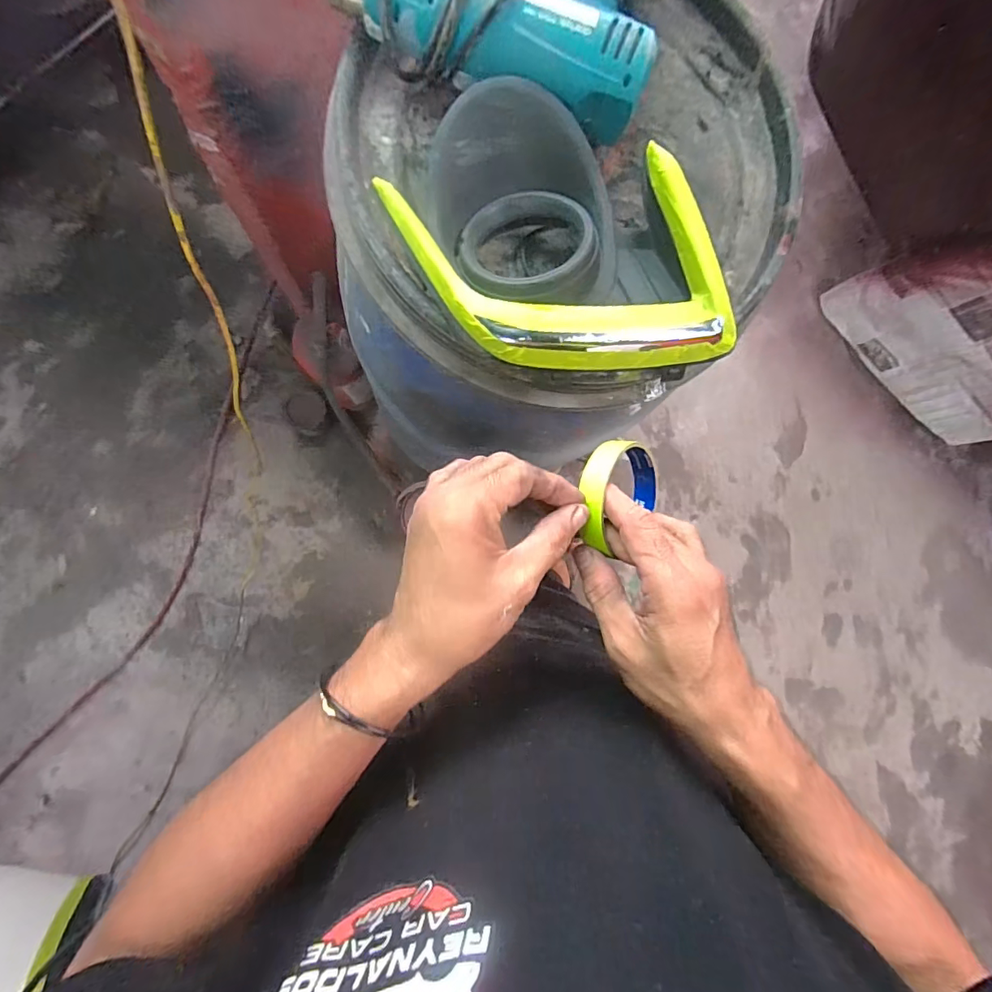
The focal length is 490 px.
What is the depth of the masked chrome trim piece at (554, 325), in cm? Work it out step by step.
Edge pixels: (373, 178), (734, 345)
Real span ≈ 29.8 cm
Span in pixels = sqrt((734 - 373)^2 + (345 - 178)^2) = 398 px
Distance from the camera = focal length * real span / span in pixels = 490 * 29.8 / 398 = 36.7 cm
